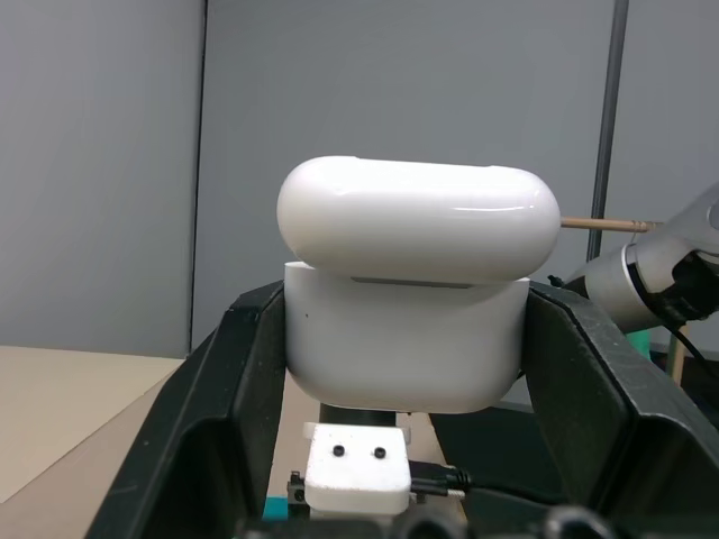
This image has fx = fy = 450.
### Which is further off, the spot at [608, 85] or the spot at [655, 456]?
spot at [608, 85]

### How far does the camera sit from the spot at [713, 299]? Answer in inches.
11

### Between the spot at [583, 339] and the spot at [65, 110], which is further from where the shot was taken?
spot at [65, 110]

### Measure the straight-line distance from the spot at [655, 456] to the spot at [608, 85]. Answer in inches.
49

### Where along the depth axis is the spot at [713, 230], counting from the camera? Answer in inches.
11

### How far from the camera would you say the spot at [292, 370] is? Answer in inches.
4

### Could you tell me how far apart the spot at [583, 339] and the spot at [65, 110] really are? Answer in inches.
41

